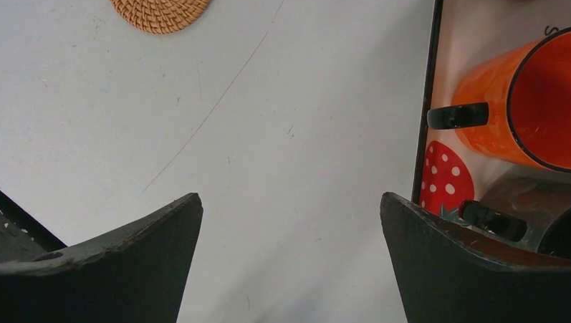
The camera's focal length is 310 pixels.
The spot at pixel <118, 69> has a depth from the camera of 28.4 cm.
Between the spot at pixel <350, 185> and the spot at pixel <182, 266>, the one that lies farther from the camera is the spot at pixel <350, 185>.
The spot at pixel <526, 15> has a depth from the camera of 25.1 cm.
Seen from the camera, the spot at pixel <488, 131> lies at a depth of 19.9 cm.
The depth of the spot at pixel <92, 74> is 28.6 cm.
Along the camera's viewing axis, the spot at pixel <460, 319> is 7.8 cm out.
